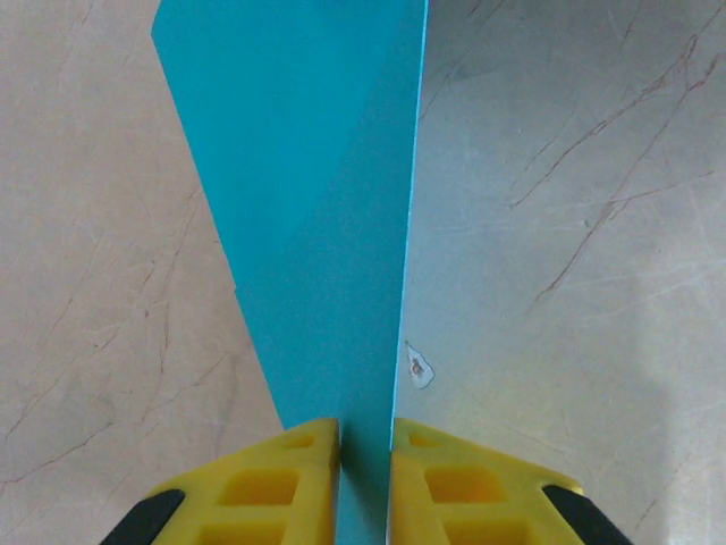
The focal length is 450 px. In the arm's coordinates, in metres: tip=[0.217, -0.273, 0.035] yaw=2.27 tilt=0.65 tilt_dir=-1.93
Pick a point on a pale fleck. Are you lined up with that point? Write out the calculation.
Pale fleck: at (420, 366)
Going straight down, the gripper lands at: (360, 442)
Error right in the image ≈ 0.008 m
Error up in the image ≈ 0.014 m
Image right, in the arm's axes = (cos(yaw), sin(yaw)) = (cos(2.27), sin(2.27)) = (-0.644, 0.765)
Image up, in the arm's axes = (-sin(yaw), cos(yaw)) = (-0.765, -0.644)
Move = error right * image right + error up * image up = 0.008 * (-0.644, 0.765) + 0.014 * (-0.765, -0.644) = (-0.016, -0.003) m
Goal = tip + move = (0.217, -0.273) + (-0.016, -0.003) = (0.201, -0.276) m
Distance to move = sqrt((-0.016)^2 + (-0.003)^2) = 0.016 m
Lined up (within 0.02 m)? 0.016 < 0.02, so yes
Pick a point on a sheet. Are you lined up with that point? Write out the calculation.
Sheet: at (324, 226)
Going straight down, the gripper lands at: (360, 442)
Error right in the image ≈ -0.013 m
Error up in the image ≈ 0.049 m
Image right, in the arm's axes = (cos(yaw), sin(yaw)) = (cos(2.27), sin(2.27)) = (-0.644, 0.765)
Image up, in the arm's axes = (-sin(yaw), cos(yaw)) = (-0.765, -0.644)
Move = error right * image right + error up * image up = -0.013 * (-0.644, 0.765) + 0.049 * (-0.765, -0.644) = (-0.029, -0.042) m
Goal = tip + move = (0.217, -0.273) + (-0.029, -0.042) = (0.188, -0.315) m
Distance to move = sqrt((-0.029)^2 + (-0.042)^2) = 0.051 m
Lined up (within 0.02 m)? 0.051 >= 0.02, so no
